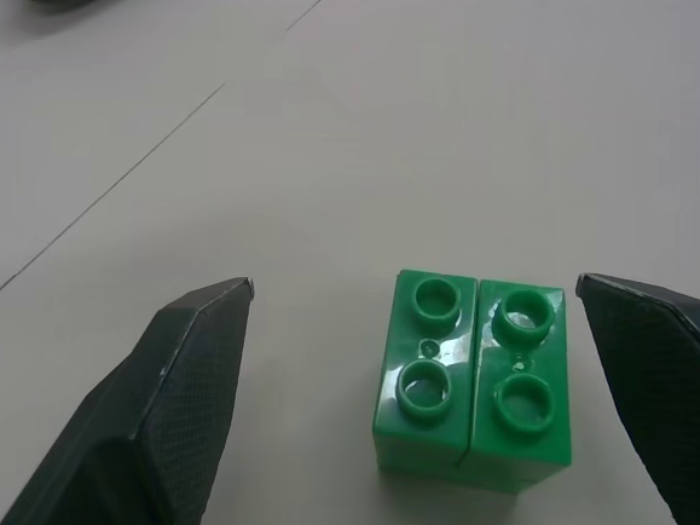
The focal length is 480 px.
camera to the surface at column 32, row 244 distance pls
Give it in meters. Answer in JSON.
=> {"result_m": 0.165}
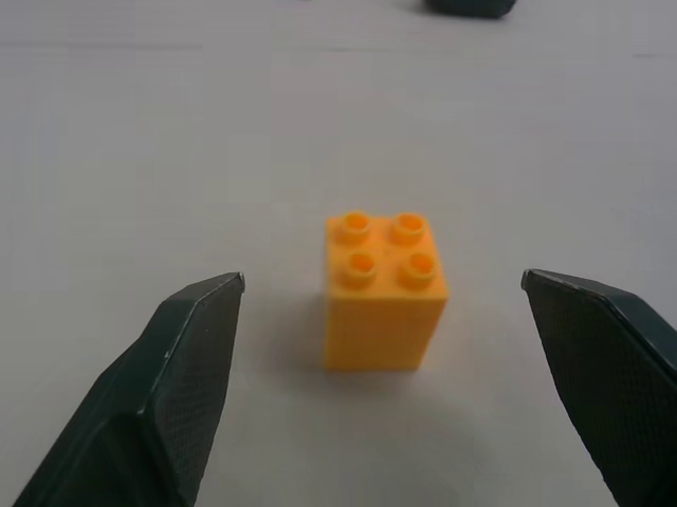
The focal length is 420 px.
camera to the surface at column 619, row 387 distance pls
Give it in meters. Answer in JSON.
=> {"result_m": 0.066}
